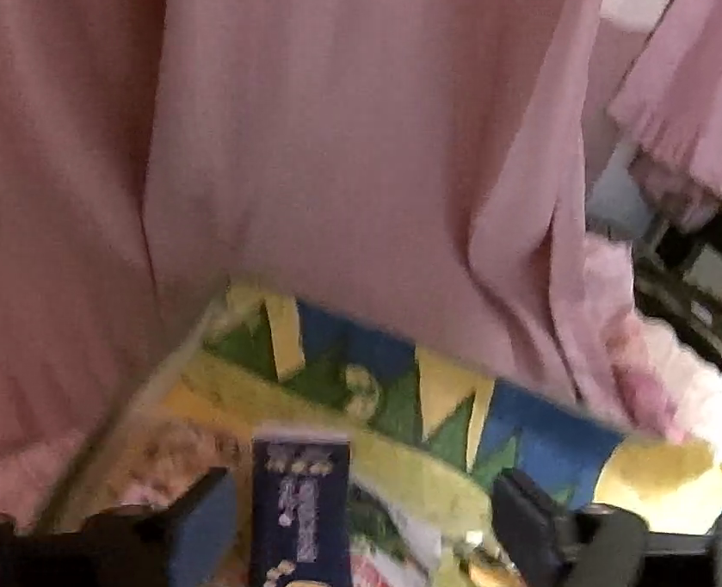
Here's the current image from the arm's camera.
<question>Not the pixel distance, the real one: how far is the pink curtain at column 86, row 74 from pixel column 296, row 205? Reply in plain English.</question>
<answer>The distance from the pink curtain at column 86, row 74 to pixel column 296, row 205 is 16 cm.</answer>
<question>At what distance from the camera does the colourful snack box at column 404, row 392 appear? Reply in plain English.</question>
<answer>The distance from the camera to the colourful snack box at column 404, row 392 is 38 cm.</answer>
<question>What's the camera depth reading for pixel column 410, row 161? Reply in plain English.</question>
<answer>The distance from the camera to pixel column 410, row 161 comes out to 42 cm.</answer>
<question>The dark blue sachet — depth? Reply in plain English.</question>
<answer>The range from the camera to the dark blue sachet is 21 cm.</answer>
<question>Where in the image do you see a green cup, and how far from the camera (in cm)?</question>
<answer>This photo doesn't show any green cup.</answer>
